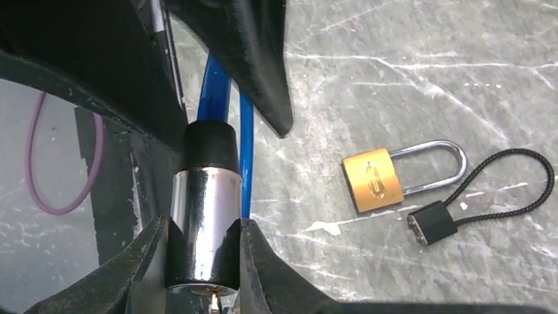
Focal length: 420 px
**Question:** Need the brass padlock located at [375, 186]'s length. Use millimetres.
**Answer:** Around 115mm, longest side.

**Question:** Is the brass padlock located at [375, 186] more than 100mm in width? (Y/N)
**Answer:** N

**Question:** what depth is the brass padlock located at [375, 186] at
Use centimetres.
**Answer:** 41.3cm or so.

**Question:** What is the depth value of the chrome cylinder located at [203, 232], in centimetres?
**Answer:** Roughly 13.2cm from the viewpoint.

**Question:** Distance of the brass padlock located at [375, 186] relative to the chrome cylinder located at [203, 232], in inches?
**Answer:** About 12.7in, straight-line.

